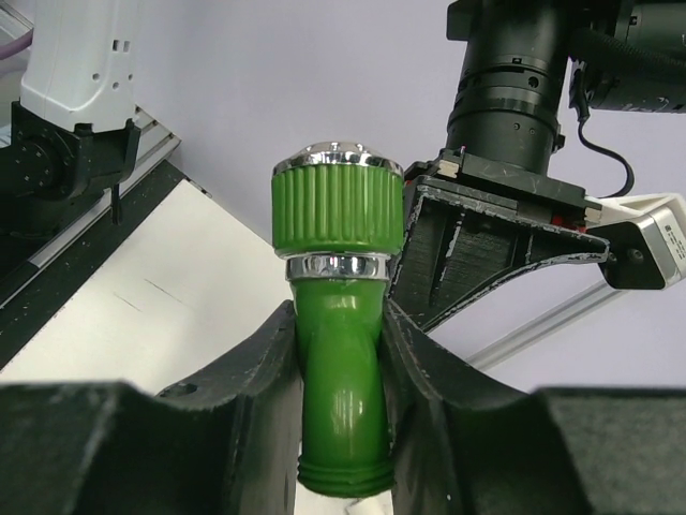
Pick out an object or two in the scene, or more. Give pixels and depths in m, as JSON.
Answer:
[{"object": "green faucet", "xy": [338, 215], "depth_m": 0.098}]

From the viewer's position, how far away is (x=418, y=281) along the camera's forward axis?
199 millimetres

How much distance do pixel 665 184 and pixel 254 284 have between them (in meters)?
0.638

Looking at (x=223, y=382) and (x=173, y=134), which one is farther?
(x=173, y=134)

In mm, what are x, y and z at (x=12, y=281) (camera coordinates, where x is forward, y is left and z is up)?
(363, 291, -17)

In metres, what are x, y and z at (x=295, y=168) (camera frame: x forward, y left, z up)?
(0.101, 0.012, 0.023)

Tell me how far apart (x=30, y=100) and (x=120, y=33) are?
0.084 meters

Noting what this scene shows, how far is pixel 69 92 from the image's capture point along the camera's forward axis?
0.305m

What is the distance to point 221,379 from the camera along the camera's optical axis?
0.080 m

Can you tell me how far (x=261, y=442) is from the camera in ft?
0.232

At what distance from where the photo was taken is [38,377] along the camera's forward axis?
0.333 m

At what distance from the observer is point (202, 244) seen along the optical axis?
0.562 m

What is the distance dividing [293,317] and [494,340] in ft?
2.691

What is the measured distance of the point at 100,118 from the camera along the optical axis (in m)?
0.324

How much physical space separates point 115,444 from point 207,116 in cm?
67.6

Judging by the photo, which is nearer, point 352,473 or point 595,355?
point 352,473

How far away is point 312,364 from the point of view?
0.104 metres

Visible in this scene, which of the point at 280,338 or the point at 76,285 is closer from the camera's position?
the point at 280,338
